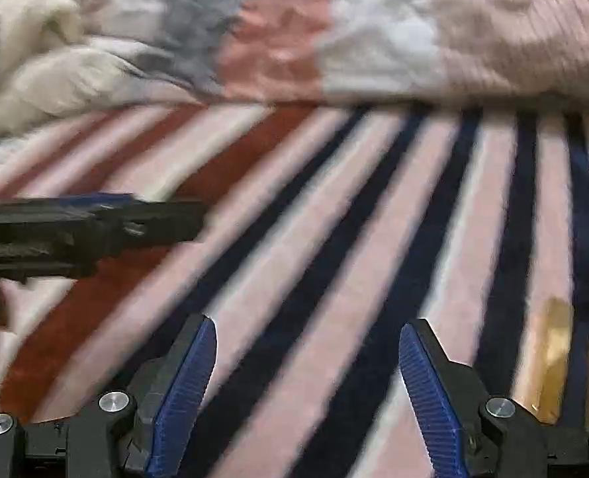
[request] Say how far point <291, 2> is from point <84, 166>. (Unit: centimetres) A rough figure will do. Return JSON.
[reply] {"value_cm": 36}
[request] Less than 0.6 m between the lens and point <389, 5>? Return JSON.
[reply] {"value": true}
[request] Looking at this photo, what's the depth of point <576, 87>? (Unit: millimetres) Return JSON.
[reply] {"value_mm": 395}
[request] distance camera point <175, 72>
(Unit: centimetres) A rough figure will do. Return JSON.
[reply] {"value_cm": 58}
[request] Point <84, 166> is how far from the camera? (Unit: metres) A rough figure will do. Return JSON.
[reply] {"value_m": 0.47}
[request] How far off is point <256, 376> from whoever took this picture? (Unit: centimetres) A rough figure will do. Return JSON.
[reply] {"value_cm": 24}
